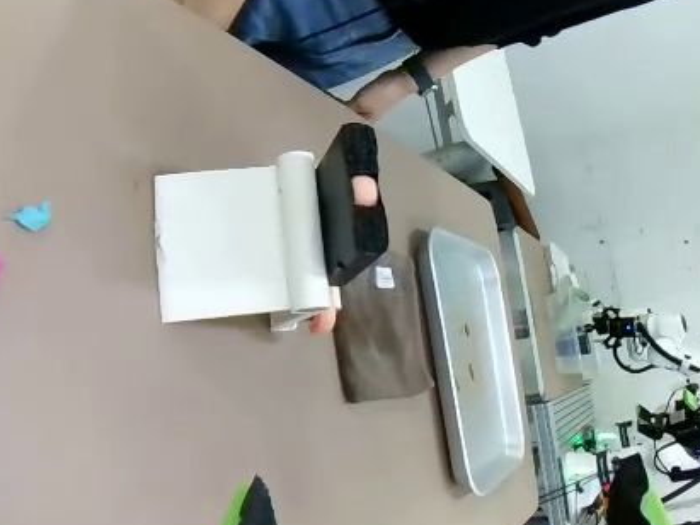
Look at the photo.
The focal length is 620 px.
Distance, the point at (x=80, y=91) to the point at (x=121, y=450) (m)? 0.228
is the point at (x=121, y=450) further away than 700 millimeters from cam No.
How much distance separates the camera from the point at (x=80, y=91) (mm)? 370
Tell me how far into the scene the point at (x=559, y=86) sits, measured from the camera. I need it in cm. 312.3
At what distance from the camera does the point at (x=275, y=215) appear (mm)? 414
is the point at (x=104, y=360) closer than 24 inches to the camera Yes.
